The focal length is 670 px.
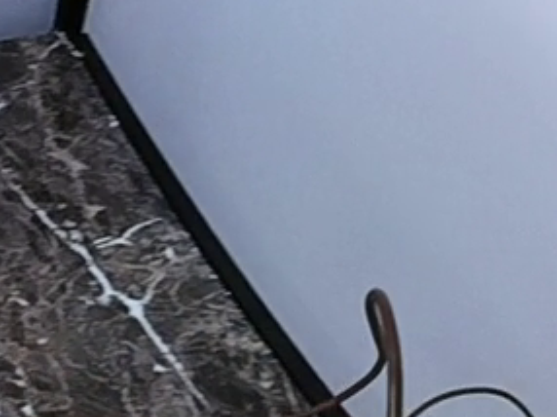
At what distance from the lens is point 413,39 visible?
1.348 feet

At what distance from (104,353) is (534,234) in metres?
0.333

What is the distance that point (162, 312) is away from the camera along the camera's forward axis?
0.554 meters

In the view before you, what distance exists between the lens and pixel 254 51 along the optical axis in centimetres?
53.7

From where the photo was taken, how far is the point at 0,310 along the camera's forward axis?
501 millimetres

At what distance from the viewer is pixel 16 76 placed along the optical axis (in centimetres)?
66.4

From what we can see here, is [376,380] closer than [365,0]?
No

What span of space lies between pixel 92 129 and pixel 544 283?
0.460 m

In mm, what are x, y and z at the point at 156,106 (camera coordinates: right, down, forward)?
(-127, -103, 681)

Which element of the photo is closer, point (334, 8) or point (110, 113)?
point (334, 8)

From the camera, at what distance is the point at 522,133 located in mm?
368

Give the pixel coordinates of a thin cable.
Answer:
(390, 365)

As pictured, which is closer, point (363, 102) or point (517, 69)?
point (517, 69)

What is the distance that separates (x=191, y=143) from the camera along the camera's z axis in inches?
25.32

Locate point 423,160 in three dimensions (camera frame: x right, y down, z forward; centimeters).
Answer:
(9.6, -3.1, 43.3)

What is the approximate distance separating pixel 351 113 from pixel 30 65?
396 millimetres

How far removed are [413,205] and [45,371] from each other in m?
0.301

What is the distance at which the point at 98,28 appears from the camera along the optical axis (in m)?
0.749
